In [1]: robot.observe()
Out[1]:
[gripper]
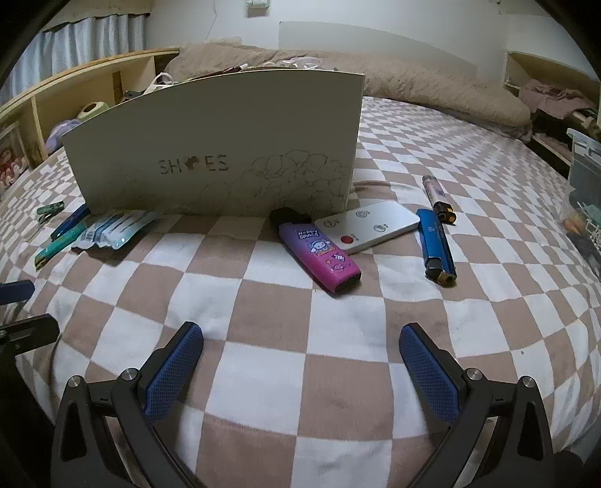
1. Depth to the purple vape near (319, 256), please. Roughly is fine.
13 centimeters
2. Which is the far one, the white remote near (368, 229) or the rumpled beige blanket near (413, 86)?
The rumpled beige blanket
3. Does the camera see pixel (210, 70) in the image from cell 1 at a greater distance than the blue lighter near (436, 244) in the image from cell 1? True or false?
True
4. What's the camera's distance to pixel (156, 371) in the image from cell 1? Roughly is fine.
6 centimeters
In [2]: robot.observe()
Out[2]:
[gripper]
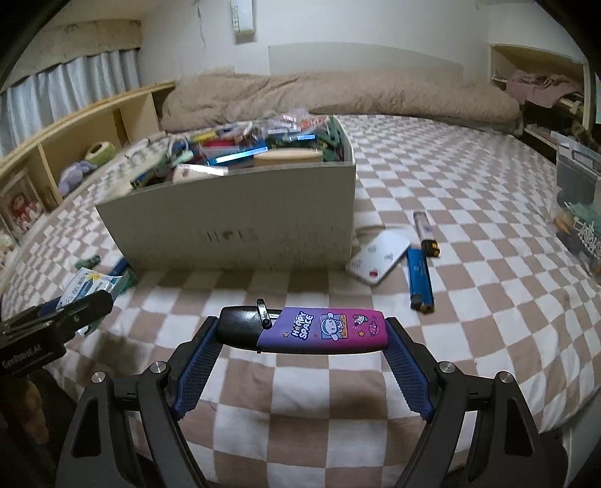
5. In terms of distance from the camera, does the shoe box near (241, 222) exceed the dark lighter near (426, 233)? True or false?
False
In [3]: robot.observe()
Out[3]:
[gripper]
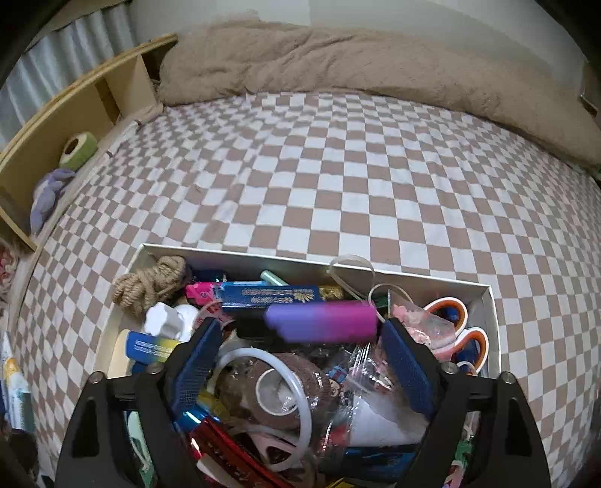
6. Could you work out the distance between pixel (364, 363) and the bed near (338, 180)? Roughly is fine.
30 centimeters
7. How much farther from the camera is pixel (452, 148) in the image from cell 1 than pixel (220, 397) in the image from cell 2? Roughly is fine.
24 centimeters
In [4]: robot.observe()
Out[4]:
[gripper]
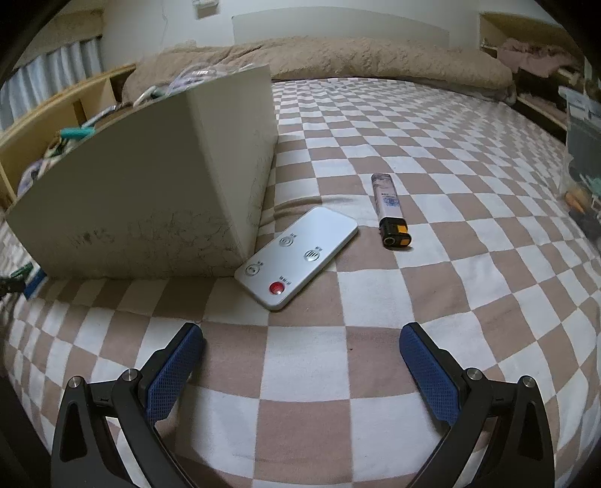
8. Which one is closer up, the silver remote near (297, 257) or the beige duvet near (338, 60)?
The silver remote
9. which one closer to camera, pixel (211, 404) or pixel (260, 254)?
Pixel (211, 404)
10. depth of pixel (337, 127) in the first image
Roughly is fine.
13 centimeters
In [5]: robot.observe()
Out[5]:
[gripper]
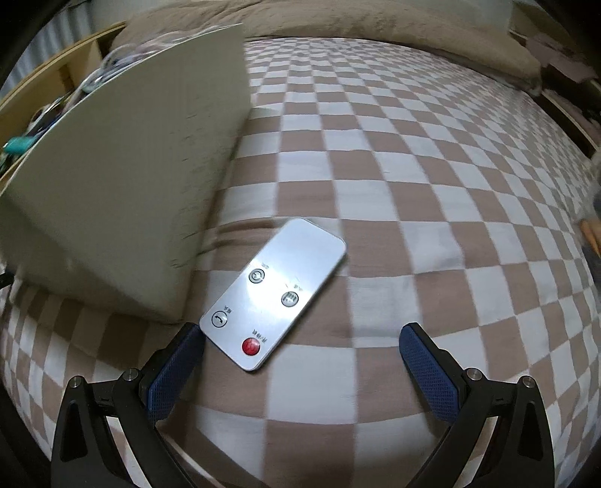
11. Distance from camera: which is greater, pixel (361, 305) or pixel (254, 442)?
Pixel (361, 305)
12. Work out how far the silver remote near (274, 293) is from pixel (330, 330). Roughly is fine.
3 centimeters
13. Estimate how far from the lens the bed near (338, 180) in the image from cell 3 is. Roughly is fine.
35 centimeters
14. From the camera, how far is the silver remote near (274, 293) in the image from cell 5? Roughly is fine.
11 centimeters
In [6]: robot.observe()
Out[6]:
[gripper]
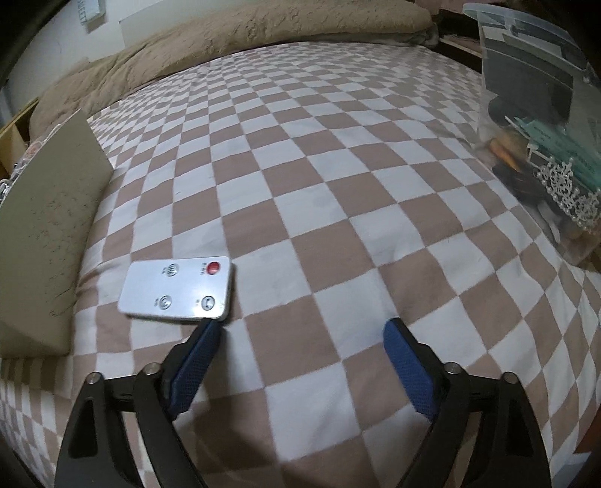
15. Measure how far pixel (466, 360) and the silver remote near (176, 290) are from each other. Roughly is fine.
16 centimeters
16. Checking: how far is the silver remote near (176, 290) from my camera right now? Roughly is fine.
12 centimeters
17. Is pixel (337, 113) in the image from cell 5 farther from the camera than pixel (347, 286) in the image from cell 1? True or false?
True
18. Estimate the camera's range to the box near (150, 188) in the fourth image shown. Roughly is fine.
9 centimeters
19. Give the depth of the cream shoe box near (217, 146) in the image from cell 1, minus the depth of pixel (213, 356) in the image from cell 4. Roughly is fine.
4 centimeters
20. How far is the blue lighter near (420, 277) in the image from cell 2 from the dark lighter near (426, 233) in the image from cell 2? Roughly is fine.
8 centimeters
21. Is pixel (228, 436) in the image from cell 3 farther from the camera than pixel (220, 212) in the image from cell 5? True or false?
False
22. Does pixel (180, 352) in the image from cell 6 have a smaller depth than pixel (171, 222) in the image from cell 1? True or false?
True
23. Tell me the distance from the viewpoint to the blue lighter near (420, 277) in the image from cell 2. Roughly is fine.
20 centimeters
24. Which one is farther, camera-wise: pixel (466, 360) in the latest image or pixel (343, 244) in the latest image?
Pixel (343, 244) in the latest image
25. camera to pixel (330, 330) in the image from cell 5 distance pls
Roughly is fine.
10 centimeters
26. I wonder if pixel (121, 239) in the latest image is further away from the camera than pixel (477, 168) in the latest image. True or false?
False
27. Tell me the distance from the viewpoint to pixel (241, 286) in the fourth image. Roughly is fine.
13 centimeters
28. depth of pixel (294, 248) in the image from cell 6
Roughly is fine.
13 centimeters
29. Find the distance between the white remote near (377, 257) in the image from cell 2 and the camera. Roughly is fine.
23 centimeters
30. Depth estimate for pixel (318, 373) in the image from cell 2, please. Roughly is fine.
15 centimeters
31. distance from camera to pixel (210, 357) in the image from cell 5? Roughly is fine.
10 centimeters
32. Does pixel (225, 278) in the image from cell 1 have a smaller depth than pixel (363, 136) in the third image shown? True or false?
True
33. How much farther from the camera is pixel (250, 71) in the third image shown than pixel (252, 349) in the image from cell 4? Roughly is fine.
44 centimeters
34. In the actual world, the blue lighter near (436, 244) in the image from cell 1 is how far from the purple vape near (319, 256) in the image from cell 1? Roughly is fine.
9 centimeters
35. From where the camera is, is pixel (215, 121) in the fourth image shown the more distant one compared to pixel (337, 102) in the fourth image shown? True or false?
False
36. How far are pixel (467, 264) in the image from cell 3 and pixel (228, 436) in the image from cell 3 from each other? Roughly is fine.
32 centimeters
